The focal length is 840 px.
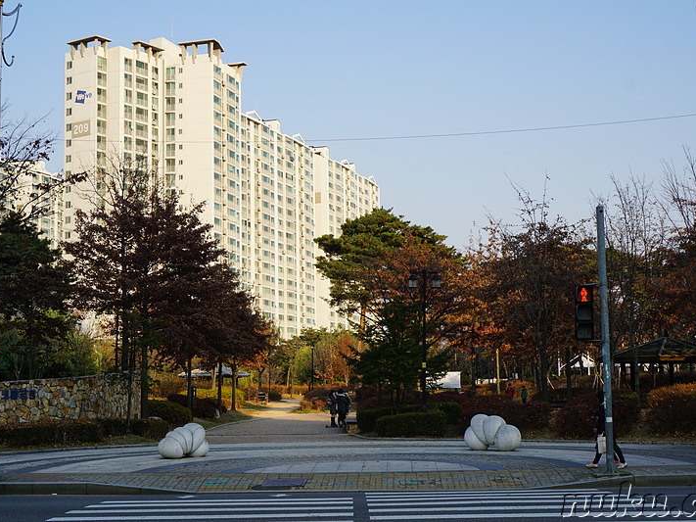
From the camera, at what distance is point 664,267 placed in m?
40.8

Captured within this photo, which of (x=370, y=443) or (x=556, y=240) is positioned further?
(x=556, y=240)

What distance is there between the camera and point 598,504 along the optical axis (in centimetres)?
1305

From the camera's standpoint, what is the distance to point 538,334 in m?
37.5

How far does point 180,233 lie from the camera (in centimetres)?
3439

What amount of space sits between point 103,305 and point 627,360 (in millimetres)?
23953

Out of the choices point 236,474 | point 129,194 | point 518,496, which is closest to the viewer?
point 518,496

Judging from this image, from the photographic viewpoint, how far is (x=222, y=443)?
31.4 meters

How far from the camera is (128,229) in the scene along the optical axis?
34265 mm

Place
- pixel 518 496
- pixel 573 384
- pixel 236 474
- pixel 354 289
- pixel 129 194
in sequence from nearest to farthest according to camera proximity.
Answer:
1. pixel 518 496
2. pixel 236 474
3. pixel 129 194
4. pixel 573 384
5. pixel 354 289

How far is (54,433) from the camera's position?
94.5 ft

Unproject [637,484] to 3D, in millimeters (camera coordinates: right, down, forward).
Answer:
(5499, 4236, 15892)

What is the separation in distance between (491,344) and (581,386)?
1200cm

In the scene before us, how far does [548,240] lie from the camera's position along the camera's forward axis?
40.6 meters

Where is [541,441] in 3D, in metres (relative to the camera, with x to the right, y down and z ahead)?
(6.43, 5.98, 27.79)

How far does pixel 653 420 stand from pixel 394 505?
1774cm

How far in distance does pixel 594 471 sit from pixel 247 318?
3334 centimetres

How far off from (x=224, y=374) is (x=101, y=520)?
170ft

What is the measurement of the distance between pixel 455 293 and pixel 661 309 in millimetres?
14090

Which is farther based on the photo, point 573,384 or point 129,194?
point 573,384

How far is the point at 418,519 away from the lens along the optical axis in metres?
11.8

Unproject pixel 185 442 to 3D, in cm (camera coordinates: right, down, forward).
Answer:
(-436, 486, 2246)

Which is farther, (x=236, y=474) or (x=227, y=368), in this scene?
(x=227, y=368)
